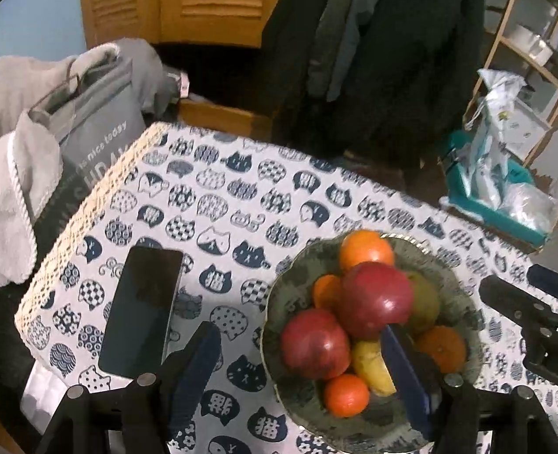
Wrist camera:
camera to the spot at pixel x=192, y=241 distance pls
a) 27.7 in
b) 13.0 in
b
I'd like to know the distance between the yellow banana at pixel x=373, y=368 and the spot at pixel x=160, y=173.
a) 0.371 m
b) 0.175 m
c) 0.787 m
a
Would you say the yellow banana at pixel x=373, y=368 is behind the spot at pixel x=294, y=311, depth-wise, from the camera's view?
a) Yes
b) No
b
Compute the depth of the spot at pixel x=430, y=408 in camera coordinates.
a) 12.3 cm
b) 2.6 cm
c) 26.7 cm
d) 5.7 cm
d
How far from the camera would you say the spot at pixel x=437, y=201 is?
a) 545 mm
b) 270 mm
a
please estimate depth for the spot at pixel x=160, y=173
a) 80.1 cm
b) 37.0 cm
b
